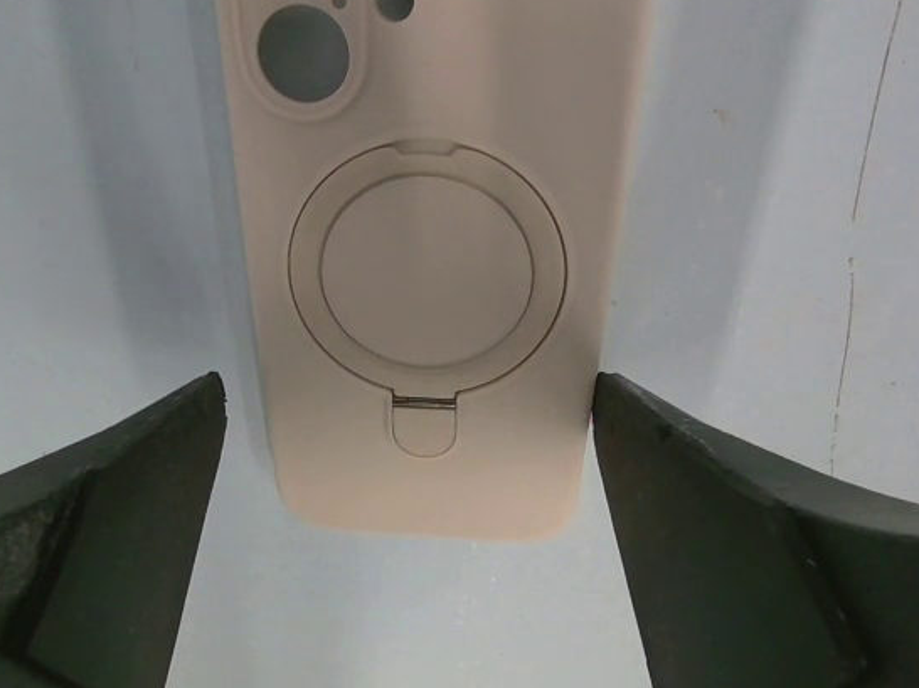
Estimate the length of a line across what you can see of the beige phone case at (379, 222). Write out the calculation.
Physical span ≈ 7.5 cm
Opposite edges: (243, 222), (615, 222)
Span in the image = 615 − 243 = 372 px
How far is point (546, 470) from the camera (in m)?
0.157
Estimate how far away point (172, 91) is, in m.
0.132
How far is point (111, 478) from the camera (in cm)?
9.6
